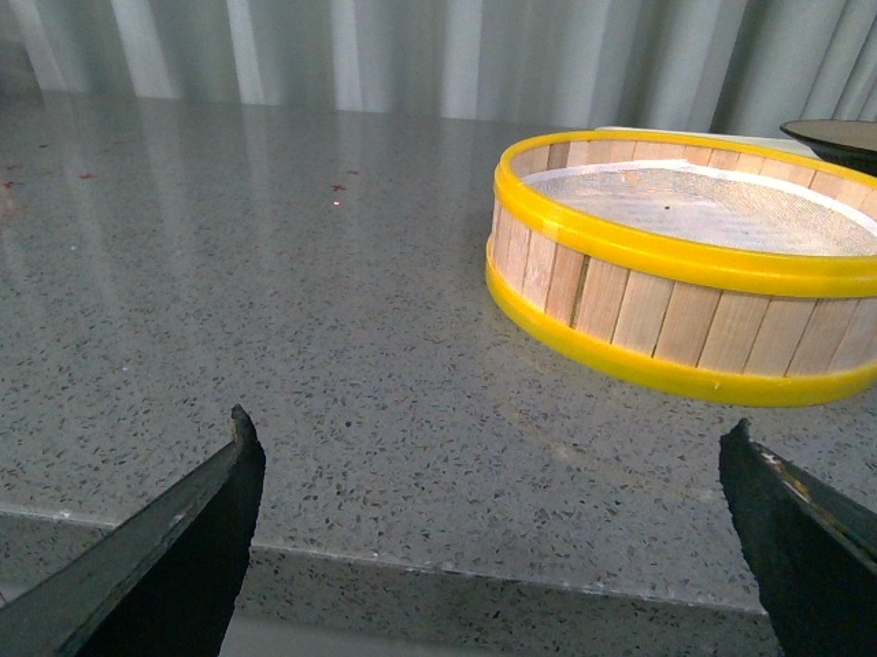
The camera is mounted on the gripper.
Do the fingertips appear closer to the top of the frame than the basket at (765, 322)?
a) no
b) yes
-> a
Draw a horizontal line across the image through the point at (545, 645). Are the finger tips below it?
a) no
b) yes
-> a
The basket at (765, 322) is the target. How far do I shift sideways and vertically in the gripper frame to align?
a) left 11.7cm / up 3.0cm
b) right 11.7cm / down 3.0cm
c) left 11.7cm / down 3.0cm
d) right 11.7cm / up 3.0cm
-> b
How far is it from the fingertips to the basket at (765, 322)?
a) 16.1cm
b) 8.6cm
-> a
